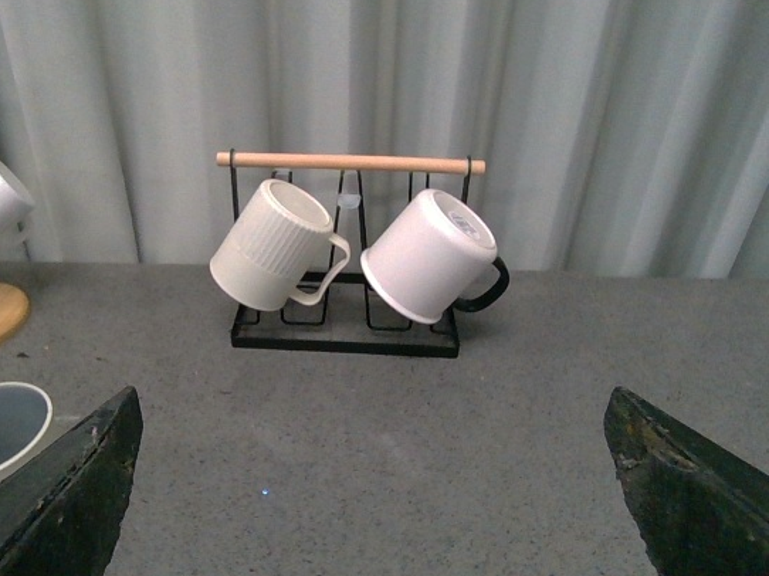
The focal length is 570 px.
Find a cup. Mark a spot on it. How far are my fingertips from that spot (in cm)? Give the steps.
Where the fingertips would meet: at (360, 401), depth ≈ 10.0 cm
Cup: at (275, 240), depth ≈ 48.2 cm
Ahead = object depth − fingertip depth = 48.2 − 10.0 = 38.2 cm
Right of the fingertips ≈ -4.2 cm
Down from the fingertips ≈ -5.2 cm
Distance = √(ahead² + right² + down²) = √(38.2² + (-4.2)² + (-5.2)²) = 38.8 cm
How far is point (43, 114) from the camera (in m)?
0.60
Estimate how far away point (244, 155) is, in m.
0.53
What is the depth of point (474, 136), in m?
0.64
